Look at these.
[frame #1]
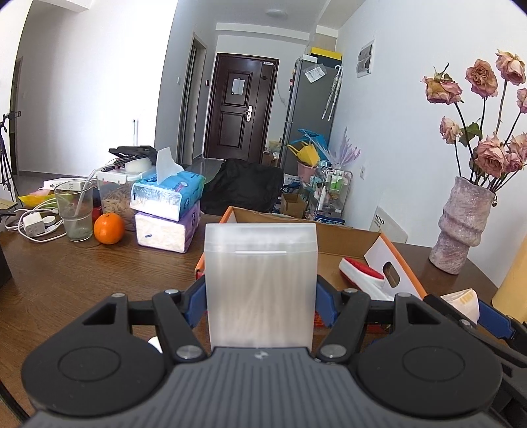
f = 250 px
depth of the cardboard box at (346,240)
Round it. Approx. 49 centimetres
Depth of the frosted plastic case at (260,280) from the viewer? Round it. Approx. 11 centimetres
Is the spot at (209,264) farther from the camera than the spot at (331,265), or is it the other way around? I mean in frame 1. The spot at (331,265)
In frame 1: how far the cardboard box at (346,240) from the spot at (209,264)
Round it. Approx. 42 centimetres
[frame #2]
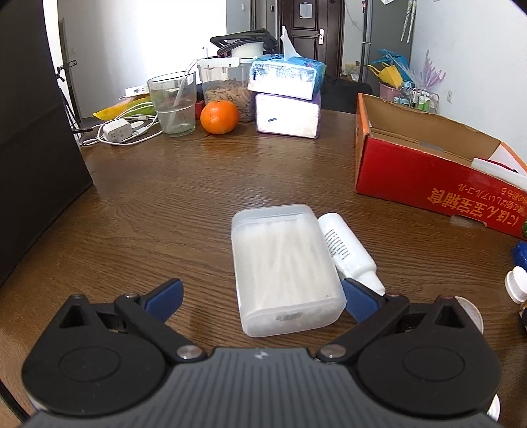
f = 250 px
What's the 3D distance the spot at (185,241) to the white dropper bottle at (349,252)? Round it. Approx. 14 centimetres
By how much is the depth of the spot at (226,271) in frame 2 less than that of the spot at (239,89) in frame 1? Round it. 385 centimetres
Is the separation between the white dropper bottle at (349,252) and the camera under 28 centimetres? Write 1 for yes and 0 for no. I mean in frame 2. 1
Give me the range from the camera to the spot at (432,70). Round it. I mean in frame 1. Approx. 87 centimetres
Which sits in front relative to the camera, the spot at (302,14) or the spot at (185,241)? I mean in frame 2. The spot at (185,241)
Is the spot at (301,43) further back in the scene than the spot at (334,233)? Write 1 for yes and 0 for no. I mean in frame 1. 1
